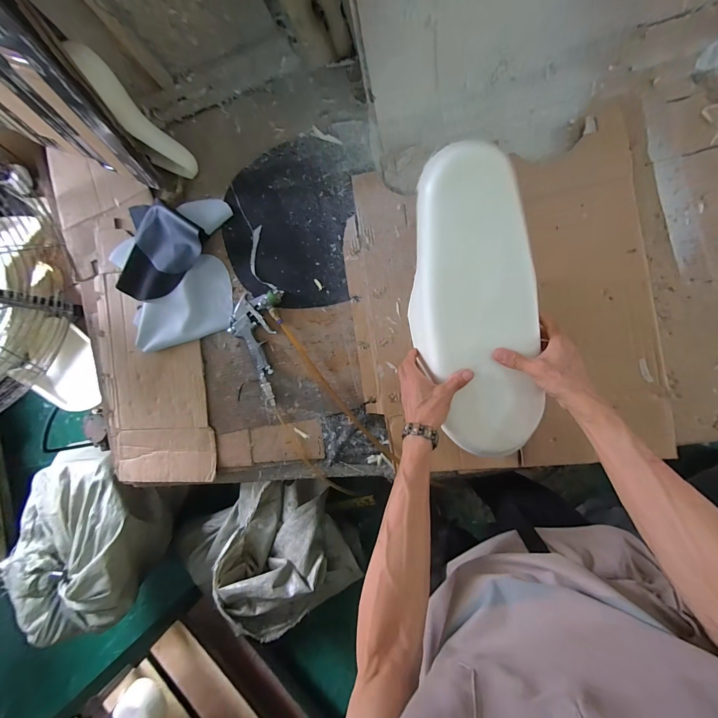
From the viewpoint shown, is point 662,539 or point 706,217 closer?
point 662,539

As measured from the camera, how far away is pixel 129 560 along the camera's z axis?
3.588 ft

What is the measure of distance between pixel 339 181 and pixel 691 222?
0.625 m

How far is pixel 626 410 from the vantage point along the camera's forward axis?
1.823 ft

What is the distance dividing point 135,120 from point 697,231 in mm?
1019

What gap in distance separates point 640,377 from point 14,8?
1063 mm

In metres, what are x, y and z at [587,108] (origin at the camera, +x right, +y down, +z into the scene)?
(0.410, -0.450, 0.577)

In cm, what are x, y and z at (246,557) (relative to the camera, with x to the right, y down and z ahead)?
(-44.2, 78.1, 126.5)

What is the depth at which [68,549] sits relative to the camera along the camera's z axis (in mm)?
1155

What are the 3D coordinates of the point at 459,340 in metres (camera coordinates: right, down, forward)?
(0.154, -0.028, 0.494)

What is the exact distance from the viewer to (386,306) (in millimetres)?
640

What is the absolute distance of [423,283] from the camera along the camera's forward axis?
0.486 m

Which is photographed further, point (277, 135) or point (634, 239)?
point (277, 135)

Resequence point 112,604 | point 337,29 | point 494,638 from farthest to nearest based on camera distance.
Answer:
point 112,604
point 337,29
point 494,638

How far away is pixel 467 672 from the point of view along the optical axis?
0.281 meters

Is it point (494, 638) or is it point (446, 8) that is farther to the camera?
point (446, 8)

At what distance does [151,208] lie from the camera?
68.9 centimetres

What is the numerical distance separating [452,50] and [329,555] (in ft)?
4.751

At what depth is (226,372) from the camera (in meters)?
0.693

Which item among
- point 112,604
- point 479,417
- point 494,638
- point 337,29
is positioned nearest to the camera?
point 494,638

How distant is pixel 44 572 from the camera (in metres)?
1.113

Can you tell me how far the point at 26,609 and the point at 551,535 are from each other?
5.764 feet

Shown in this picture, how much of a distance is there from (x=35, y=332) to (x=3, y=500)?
5.292ft
